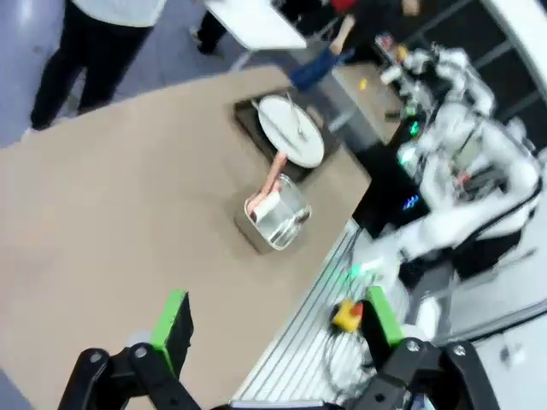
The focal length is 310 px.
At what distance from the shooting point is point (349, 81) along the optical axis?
1967 millimetres

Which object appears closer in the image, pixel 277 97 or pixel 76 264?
pixel 76 264

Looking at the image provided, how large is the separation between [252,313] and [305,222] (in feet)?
0.993

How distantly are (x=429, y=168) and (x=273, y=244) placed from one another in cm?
199.3

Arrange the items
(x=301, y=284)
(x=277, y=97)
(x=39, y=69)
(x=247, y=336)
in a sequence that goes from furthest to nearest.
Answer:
(x=39, y=69)
(x=277, y=97)
(x=301, y=284)
(x=247, y=336)

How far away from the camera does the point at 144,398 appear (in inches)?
15.33

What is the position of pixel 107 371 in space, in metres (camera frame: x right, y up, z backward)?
(-0.060, -0.059, -0.091)

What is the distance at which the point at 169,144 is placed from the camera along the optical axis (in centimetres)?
63.6

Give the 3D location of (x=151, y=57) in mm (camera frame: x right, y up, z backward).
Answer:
(-865, 1087, -1924)

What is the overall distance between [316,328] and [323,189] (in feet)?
1.358

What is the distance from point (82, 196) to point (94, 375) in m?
0.474

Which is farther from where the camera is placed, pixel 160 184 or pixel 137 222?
pixel 160 184

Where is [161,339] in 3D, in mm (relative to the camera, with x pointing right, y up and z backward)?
(-44, -51, -110)

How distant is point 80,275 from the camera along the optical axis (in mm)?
416

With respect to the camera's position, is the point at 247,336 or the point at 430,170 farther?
the point at 430,170

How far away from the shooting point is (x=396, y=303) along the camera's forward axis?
1162 millimetres

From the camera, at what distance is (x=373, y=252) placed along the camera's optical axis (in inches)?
42.03

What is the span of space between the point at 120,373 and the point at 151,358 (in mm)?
14

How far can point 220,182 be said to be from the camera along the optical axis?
68.1 centimetres

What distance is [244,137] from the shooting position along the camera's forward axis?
0.804 m

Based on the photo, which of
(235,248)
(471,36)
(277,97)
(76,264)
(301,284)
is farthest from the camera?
(471,36)

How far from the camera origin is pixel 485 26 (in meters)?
3.034

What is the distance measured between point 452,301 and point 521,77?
3.351 metres
